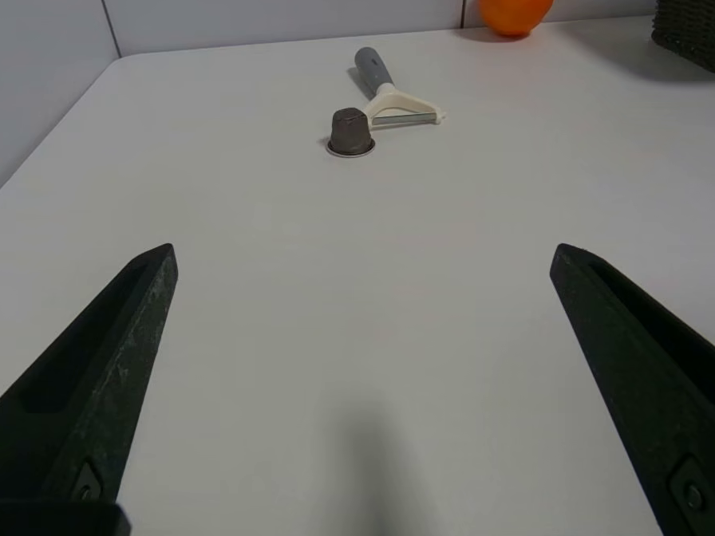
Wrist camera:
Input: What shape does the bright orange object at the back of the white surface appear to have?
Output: The visible part of it looks round, like a ball.
Input: Which one is more in the foreground, pixel <20, 265> or pixel <345, 487>?
Output: Pixel <345, 487>.
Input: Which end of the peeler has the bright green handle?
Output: The peeler's handle is grey, not bright green, and it is at the end farther from the camera.
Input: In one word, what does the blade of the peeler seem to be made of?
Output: Metal
Input: Say whether the peeler located at <390, 100> sits closer to the lens than pixel <341, 511> does.
Output: No.
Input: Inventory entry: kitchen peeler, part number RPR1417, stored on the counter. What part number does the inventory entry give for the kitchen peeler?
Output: The part number given is RPR1417.
